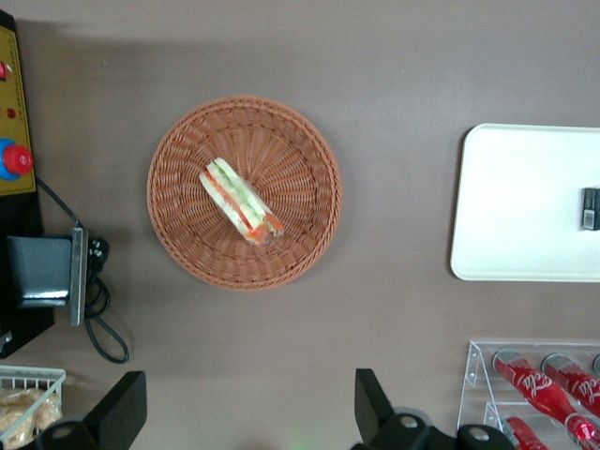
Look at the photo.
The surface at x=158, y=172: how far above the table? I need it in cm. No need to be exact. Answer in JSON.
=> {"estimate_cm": 5}
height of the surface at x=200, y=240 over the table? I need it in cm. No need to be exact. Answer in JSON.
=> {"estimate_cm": 2}
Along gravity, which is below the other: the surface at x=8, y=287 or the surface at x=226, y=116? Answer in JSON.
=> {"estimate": "surface at x=226, y=116"}
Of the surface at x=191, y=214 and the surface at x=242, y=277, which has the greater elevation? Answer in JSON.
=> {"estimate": "surface at x=242, y=277"}
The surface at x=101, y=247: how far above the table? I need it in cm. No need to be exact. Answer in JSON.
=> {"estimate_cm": 2}
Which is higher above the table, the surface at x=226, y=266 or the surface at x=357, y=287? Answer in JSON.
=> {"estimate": "surface at x=226, y=266"}
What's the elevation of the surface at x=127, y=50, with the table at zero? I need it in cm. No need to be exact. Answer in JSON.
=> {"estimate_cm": 0}
